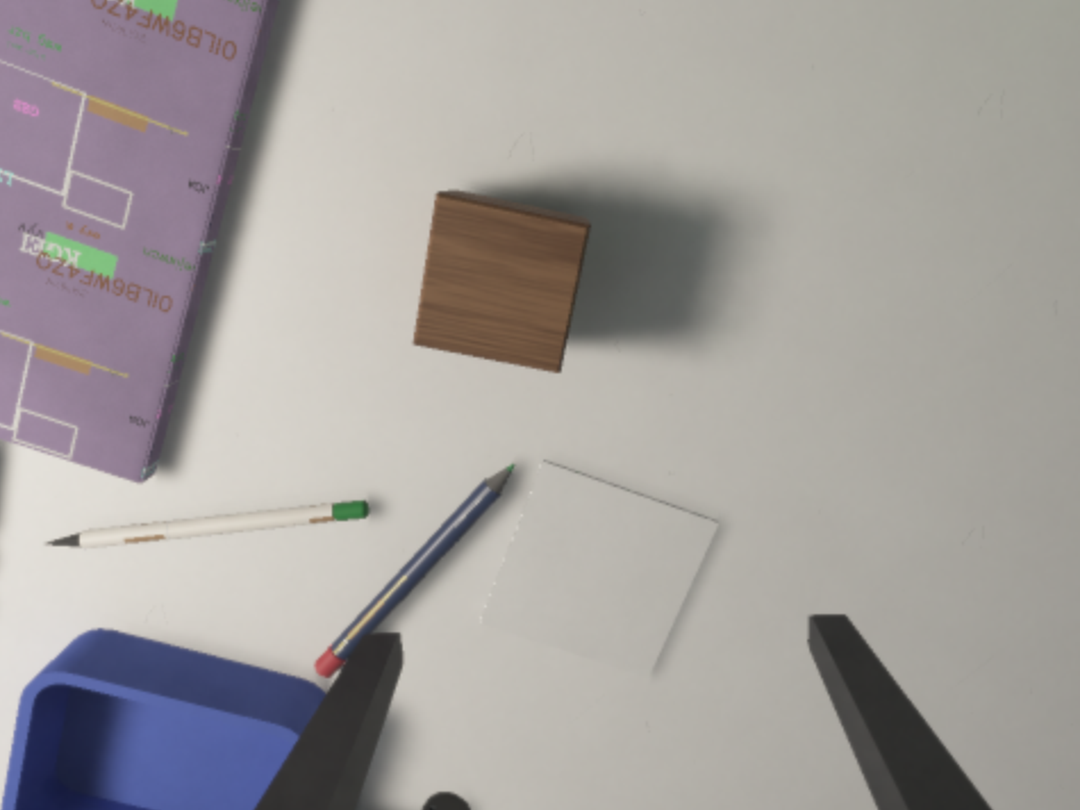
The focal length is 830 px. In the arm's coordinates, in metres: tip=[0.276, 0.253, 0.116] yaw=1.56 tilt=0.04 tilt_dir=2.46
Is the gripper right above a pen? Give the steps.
Pen: pixel (412, 572)
Where the gripper would land: (581, 378)
Offset right in the picture: about -0.078 m
Offset up in the picture: about -0.081 m
Picture right, in the arm's axes = (cos(yaw), sin(yaw)) = (cos(1.56), sin(1.56)) = (0.011, 1.000)
Picture up, in the arm's axes = (-sin(yaw), cos(yaw)) = (-1.000, 0.011)
Move = offset right * picture right + offset up * picture up = -0.078 * (0.011, 1.000) + (-0.081) * (-1.000, 0.011) = (0.080, -0.079) m
New position = tip + move = (0.276, 0.253) + (0.080, -0.079) = (0.356, 0.174) m
Length of the move = sqrt(0.080^2 + (-0.079)^2) = 0.112 m
Lined up (within 0.02 m)? 0.112 >= 0.02, so no
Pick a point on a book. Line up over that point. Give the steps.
Book: pixel (46, 151)
Where the gripper would land: (581, 378)
Offset right in the picture: about -0.196 m
Offset up in the picture: about 0.100 m
Picture right, in the arm's axes = (cos(yaw), sin(yaw)) = (cos(1.56), sin(1.56)) = (0.011, 1.000)
Picture up, in the arm's axes = (-sin(yaw), cos(yaw)) = (-1.000, 0.011)
Move = offset right * picture right + offset up * picture up = -0.196 * (0.011, 1.000) + 0.100 * (-1.000, 0.011) = (-0.102, -0.195) m
New position = tip + move = (0.276, 0.253) + (-0.102, -0.195) = (0.174, 0.058) m
Length of the move = sqrt((-0.102)^2 + (-0.195)^2) = 0.220 m
Lined up before moving (within 0.02 m)? 0.220 >= 0.02, so no
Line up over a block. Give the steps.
Block: pixel (501, 280)
Where the gripper would land: (581, 378)
Offset right in the picture: about -0.028 m
Offset up in the picture: about 0.050 m
Picture right, in the arm's axes = (cos(yaw), sin(yaw)) = (cos(1.56), sin(1.56)) = (0.011, 1.000)
Picture up, in the arm's axes = (-sin(yaw), cos(yaw)) = (-1.000, 0.011)
Move = offset right * picture right + offset up * picture up = -0.028 * (0.011, 1.000) + 0.050 * (-1.000, 0.011) = (-0.050, -0.027) m
New position = tip + move = (0.276, 0.253) + (-0.050, -0.027) = (0.226, 0.226) m
Length of the move = sqrt((-0.050)^2 + (-0.027)^2) = 0.057 m
Lined up before moving (within 0.02 m)? 0.057 >= 0.02, so no
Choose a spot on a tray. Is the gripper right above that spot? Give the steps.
Tray: pixel (146, 758)
Where the gripper would land: (581, 378)
Offset right in the picture: about -0.214 m
Offset up in the picture: about -0.174 m
Picture right, in the arm's axes = (cos(yaw), sin(yaw)) = (cos(1.56), sin(1.56)) = (0.011, 1.000)
Picture up, in the arm's axes = (-sin(yaw), cos(yaw)) = (-1.000, 0.011)
Move = offset right * picture right + offset up * picture up = -0.214 * (0.011, 1.000) + (-0.174) * (-1.000, 0.011) = (0.172, -0.216) m
New position = tip + move = (0.276, 0.253) + (0.172, -0.216) = (0.448, 0.037) m
Length of the move = sqrt(0.172^2 + (-0.216)^2) = 0.276 m
Lined up (within 0.02 m)? 0.276 >= 0.02, so no
